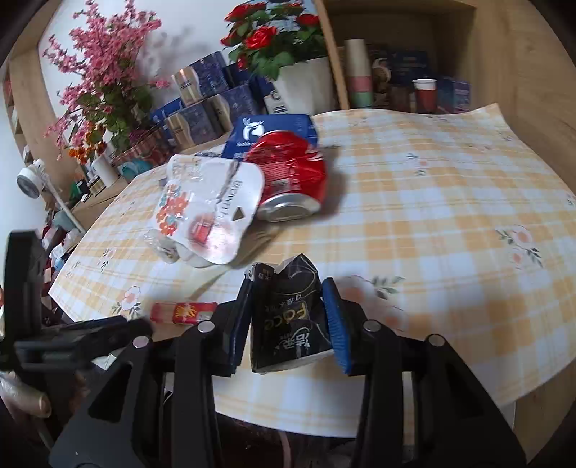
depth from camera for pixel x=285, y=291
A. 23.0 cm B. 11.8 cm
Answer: B. 11.8 cm
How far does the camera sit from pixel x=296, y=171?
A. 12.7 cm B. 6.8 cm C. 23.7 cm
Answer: C. 23.7 cm
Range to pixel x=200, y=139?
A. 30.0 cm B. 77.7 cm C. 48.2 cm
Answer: B. 77.7 cm
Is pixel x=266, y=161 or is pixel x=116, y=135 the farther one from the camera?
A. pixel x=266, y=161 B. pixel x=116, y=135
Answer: B. pixel x=116, y=135
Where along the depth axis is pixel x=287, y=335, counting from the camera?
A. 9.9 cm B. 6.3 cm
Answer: A. 9.9 cm
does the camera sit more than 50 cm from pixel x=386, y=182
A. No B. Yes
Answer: A. No
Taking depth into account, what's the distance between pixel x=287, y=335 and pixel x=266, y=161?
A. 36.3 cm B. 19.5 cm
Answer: B. 19.5 cm
